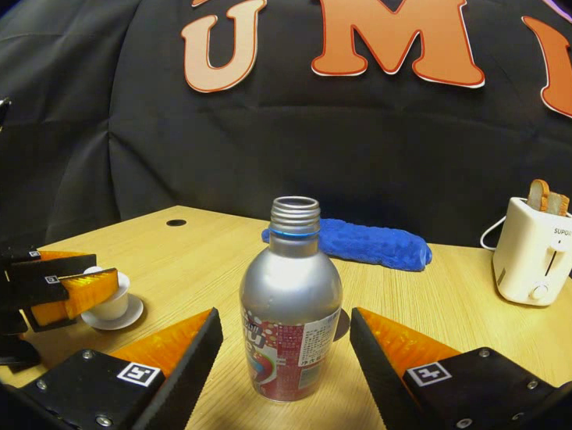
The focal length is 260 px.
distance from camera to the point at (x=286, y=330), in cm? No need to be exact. Maybe 11 centimetres.
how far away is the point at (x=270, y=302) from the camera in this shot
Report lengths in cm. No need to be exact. About 11 centimetres.
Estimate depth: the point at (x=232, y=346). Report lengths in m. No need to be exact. Approximately 0.22 metres.
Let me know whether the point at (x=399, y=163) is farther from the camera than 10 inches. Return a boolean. true
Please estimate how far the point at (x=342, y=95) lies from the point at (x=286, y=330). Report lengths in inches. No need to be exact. Around 17 inches.
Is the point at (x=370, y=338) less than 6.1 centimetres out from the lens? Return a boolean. false
